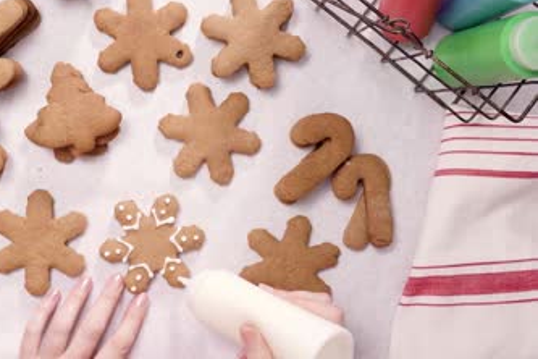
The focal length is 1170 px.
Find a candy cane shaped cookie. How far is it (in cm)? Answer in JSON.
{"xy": [369, 201], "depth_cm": 93.1}
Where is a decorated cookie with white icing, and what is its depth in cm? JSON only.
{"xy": [152, 243], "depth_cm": 94.3}
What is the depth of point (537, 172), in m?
0.93
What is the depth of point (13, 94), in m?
0.97
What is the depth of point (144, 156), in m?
0.96
